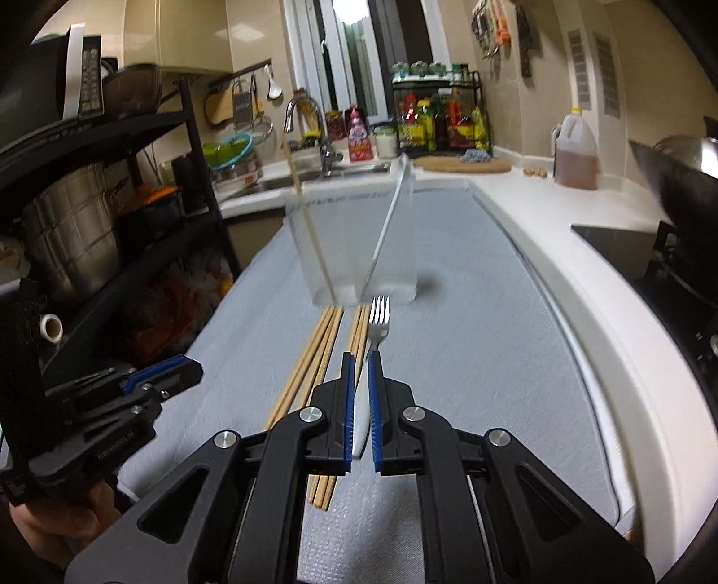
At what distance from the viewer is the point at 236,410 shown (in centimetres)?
24.0

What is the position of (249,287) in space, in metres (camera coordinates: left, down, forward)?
(0.186, -0.012, 0.444)

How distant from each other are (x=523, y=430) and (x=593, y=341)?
0.115 meters

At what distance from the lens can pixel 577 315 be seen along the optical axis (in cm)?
22.5

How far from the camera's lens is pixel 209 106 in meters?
1.065

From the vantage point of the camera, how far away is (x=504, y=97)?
2.271ft

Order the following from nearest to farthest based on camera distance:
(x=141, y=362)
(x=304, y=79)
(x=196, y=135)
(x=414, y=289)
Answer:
(x=414, y=289), (x=141, y=362), (x=196, y=135), (x=304, y=79)

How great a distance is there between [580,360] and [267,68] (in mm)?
1571

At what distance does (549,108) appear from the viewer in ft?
1.872

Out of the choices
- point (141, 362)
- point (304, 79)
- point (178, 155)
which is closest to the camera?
point (141, 362)

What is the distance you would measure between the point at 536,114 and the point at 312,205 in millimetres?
839

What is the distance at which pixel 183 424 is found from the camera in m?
0.224

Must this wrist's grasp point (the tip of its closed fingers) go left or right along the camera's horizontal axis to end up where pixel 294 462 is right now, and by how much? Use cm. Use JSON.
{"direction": "left", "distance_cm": 1.8}

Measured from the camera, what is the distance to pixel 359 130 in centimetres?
108.5

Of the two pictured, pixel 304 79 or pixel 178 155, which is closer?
pixel 178 155

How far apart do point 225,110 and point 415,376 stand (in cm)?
154.6

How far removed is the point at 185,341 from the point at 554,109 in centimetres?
142.1

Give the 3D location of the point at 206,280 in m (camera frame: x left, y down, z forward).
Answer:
(0.567, -0.053, 0.917)

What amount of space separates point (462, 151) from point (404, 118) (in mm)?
280

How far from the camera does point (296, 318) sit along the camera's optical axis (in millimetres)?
353

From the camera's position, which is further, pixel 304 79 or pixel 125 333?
pixel 304 79

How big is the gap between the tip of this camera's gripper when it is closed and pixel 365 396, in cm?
12.5

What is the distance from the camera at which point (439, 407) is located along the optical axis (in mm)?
217

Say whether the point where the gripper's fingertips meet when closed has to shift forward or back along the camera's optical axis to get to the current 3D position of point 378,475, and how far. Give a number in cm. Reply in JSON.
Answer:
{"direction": "forward", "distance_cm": 4.6}

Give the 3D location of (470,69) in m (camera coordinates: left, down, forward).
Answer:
(-0.494, -0.991, 0.834)

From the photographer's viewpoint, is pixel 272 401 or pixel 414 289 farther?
pixel 414 289

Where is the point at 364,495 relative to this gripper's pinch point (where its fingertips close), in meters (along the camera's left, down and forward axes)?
(-0.003, 0.111, 0.033)
